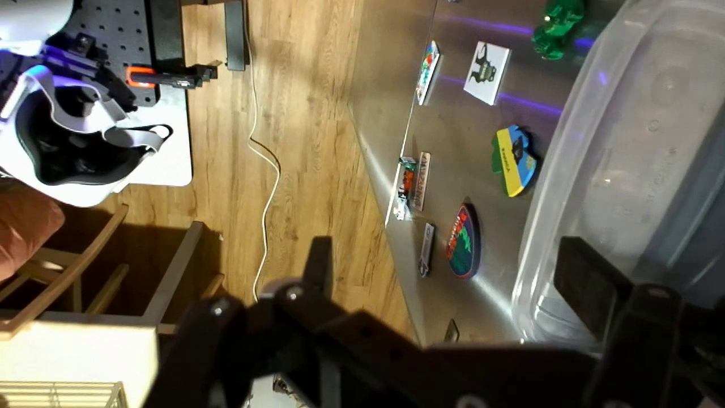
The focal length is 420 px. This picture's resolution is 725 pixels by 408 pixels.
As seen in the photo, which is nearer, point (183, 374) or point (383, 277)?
point (183, 374)

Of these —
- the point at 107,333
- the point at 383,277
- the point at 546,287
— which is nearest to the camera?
the point at 546,287

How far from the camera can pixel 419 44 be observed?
73.9 cm

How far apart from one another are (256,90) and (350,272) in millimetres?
1086

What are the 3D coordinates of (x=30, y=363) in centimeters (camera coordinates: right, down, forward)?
(-113.0, 53.7, 140.9)

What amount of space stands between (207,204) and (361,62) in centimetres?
100.7

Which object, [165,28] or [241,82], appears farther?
[241,82]

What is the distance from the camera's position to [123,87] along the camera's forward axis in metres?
0.647

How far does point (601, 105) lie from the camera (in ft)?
0.859

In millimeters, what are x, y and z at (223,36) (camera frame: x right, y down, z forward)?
(-564, -671, 1661)

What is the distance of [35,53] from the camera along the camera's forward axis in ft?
1.905

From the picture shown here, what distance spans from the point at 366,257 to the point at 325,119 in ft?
2.643

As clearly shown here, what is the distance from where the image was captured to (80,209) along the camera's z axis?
1.911 metres

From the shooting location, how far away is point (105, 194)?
2.178 ft

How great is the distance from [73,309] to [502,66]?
6.005 ft

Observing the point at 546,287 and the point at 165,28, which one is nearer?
the point at 546,287

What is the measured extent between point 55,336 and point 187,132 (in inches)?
44.99

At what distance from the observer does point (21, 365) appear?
4.622 feet

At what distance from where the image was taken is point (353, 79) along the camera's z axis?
173.8 centimetres

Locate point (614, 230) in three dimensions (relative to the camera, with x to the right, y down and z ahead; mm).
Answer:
(181, 19, 302)

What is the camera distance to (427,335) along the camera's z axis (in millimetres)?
536

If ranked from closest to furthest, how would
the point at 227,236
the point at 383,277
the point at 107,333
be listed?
the point at 107,333 → the point at 227,236 → the point at 383,277

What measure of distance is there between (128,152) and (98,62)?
139 millimetres
